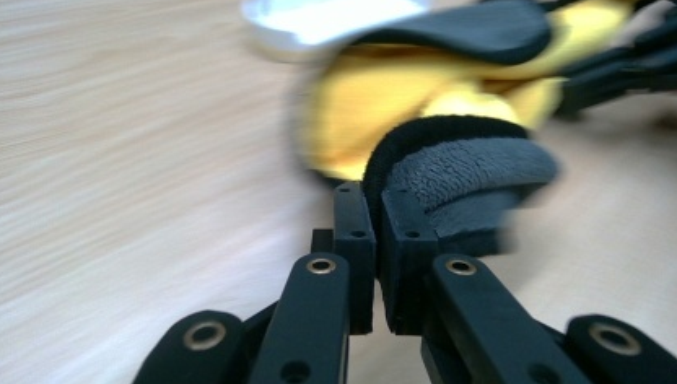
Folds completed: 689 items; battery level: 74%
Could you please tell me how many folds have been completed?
689 items have been folded.

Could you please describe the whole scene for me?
A black gripper reaches over a light wood-grain surface and holds the edge of a grey and black fabric item. Behind it is a blurry yellow and dark grey item, with part of another dark mechanical arm or gripper at the right. A white object, possibly a container, sits near the top of the view.

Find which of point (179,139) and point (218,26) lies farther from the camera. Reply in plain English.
Point (218,26), it's more distant.

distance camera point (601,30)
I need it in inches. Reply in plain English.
The camera is 8.5 inches from point (601,30).

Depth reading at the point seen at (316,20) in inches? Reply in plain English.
Its depth is about 11.1 inches.

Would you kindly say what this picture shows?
It shows a black gripper pinching a grey and black piece of fabric above a pale wooden-looking surface, with a yellow and dark grey item behind it.

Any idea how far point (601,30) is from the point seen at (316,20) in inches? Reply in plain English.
Around 7.7 inches.

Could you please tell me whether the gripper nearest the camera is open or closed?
Closed on some fabric.

